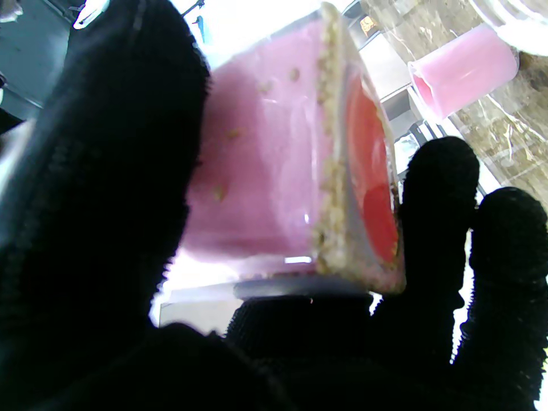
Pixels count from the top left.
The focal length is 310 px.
> which is deeper the spot at (x=503, y=127) or the spot at (x=306, y=100)
Farther: the spot at (x=503, y=127)
> how far away is the spot at (x=500, y=374) from the spot at (x=496, y=105)
That's roughly 13.6 in.
> The spot at (x=316, y=105) is less than 1.6 in from camera, true?
No.
> If you measured from the camera, would the spot at (x=518, y=111) or the spot at (x=500, y=374) be closer?
The spot at (x=500, y=374) is closer.
> At what distance from the camera does the spot at (x=497, y=224) appear?
Roughly 3.3 in from the viewpoint.
